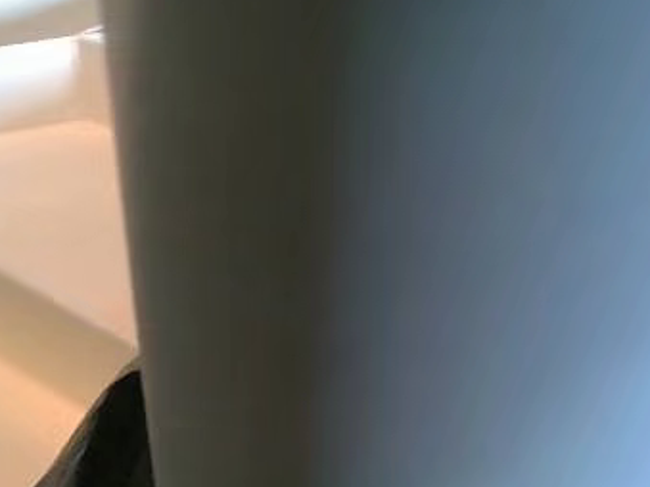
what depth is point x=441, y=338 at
2.0in.
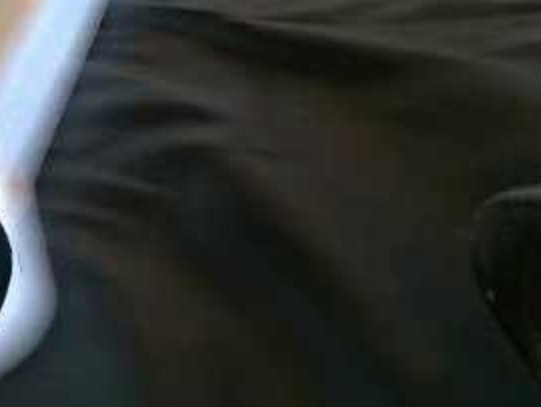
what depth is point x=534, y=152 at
9.3in.
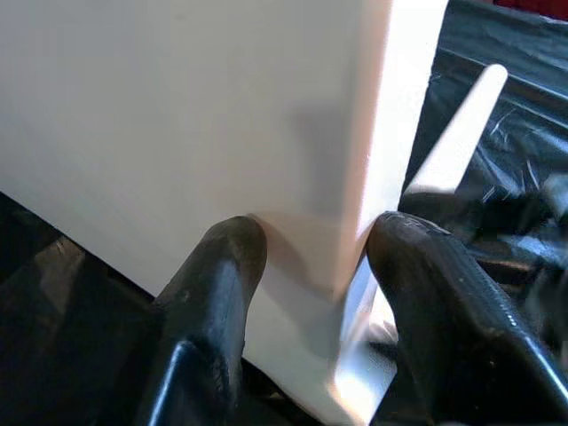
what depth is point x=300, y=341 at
5.4in.
